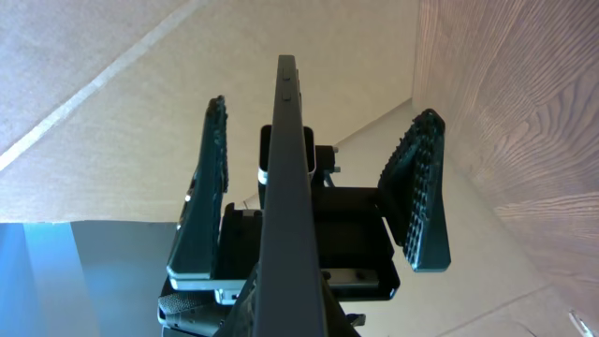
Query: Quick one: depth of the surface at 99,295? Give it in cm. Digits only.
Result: 114.3
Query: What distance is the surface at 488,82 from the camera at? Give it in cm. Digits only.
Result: 46.0
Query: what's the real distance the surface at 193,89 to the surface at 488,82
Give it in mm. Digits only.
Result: 448
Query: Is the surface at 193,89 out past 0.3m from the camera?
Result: yep
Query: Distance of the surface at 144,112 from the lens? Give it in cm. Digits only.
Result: 45.8
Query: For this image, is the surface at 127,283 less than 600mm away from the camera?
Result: nope
